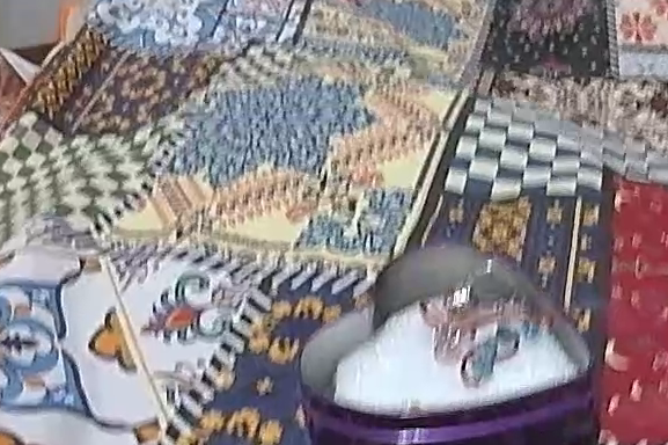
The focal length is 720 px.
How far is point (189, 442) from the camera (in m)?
0.26
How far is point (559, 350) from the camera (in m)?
0.24
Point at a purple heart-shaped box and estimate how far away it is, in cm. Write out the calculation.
Location: (514, 435)
Endpoints: (303, 384), (583, 342)
Span in the image = √((583 - 303)² + (384 - 342)²) = 283 px
Actual span ≈ 9.6 cm
Distance = focal length · actual span / span in the image = 720 · 9.6 / 283 = 24.4 cm
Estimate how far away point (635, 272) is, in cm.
30.4
